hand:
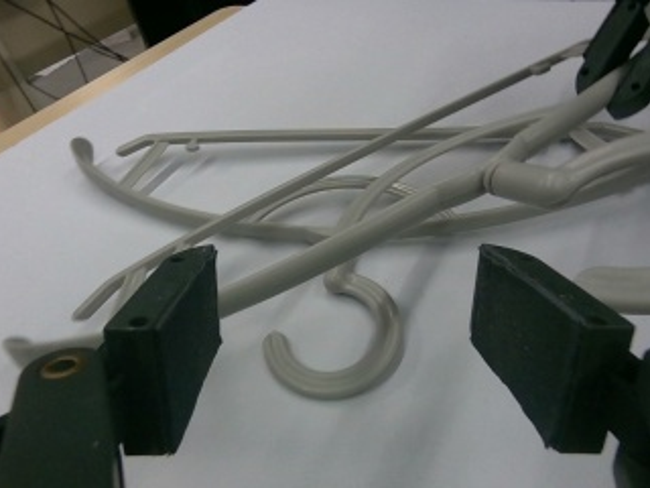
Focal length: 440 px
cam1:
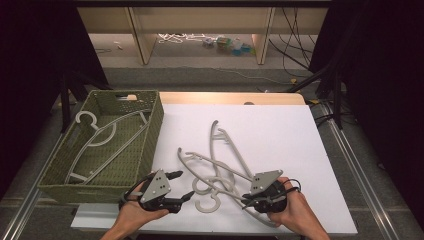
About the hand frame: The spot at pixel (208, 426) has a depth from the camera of 18.5 centimetres.
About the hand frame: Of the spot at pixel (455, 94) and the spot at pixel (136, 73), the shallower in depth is the spot at pixel (455, 94).
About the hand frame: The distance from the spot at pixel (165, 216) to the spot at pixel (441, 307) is 18.1 centimetres.
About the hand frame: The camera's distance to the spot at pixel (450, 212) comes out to 24.5 centimetres.
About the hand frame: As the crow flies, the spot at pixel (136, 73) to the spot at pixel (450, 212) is 38.8 centimetres.
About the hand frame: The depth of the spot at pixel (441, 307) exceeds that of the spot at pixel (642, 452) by 15.1 centimetres.
